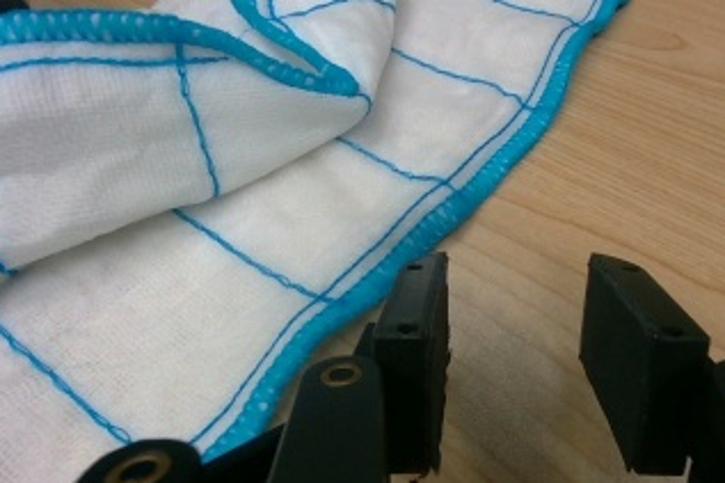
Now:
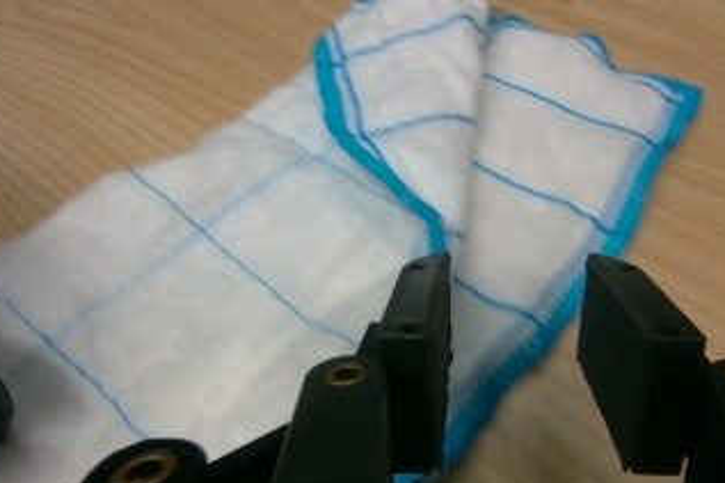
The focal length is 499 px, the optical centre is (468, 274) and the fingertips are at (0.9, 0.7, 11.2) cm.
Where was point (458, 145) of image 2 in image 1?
[374, 21]
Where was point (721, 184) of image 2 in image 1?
[649, 64]
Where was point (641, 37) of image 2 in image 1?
out of view
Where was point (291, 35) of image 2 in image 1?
out of view
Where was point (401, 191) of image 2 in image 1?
[311, 56]
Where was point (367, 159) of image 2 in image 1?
[276, 33]
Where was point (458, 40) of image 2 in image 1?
out of view
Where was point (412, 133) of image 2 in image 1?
[325, 11]
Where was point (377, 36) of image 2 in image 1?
out of view
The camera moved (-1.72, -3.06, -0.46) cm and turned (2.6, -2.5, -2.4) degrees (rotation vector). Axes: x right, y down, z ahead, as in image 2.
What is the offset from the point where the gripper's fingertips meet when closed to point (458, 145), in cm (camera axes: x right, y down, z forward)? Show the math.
Same point in image 1: (374, 21)
Lens distortion: small
Without the rotation = (374, 21) rotated by (-2.6, 2.5, 2.4) degrees = (408, 47)
Shift in y = 47 − 145 = -98 px
Pixels from centre = 47 − 274 = -227 px
Depth = (focal length × move down − pixels from centre × move ahead) ÷ shift = (499 × (-3.06) − (-227) × (-0.46)) ÷ (-98) = (-1526.94 − 104.42) ÷ (-98) = -1631.36 ÷ (-98) = 16.6 cm
Right of the camera = (x − centre x) × depth ÷ focal length = (458 − 468) × 16.6 ÷ 499 = -0.3 cm
Down from the camera = (y − centre y) × depth ÷ focal length = (145 − 274) × 16.6 ÷ 499 = -4.3 cm
From the fingertips = (right, down, depth) − fingertips = (-0.3, -4.3, 16.6) − (0.9, 0.7, 11.2) = (-1.2, -5.0, 5.4) cm
Between the fingers? no
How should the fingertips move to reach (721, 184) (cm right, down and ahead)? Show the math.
Same point in image 1: (649, 64)
Lens distortion: small
Without the rotation = (649, 64) rotated by (-2.6, 2.5, 2.4) degrees = (679, 95)
Shift in y = 95 − 184 = -89 px
Pixels from centre = 95 − 274 = -179 px
Depth = (focal length × move down − pixels from centre × move ahead) ÷ shift = (499 × (-3.06) − (-179) × (-0.46)) ÷ (-89) = (-1526.94 − 82.34) ÷ (-89) = -1609.28 ÷ (-89) = 18.1 cm
Right of the camera = (x − centre x) × depth ÷ focal length = (721 − 468) × 18.1 ÷ 499 = 9.2 cm
Down from the camera = (y − centre y) × depth ÷ focal length = (184 − 274) × 18.1 ÷ 499 = -3.3 cm
From the fingertips = (right, down, depth) − fingertips = (9.2, -3.3, 18.1) − (0.9, 0.7, 11.2) = (8.3, -4.0, 6.9) cm
Between the fingers? no
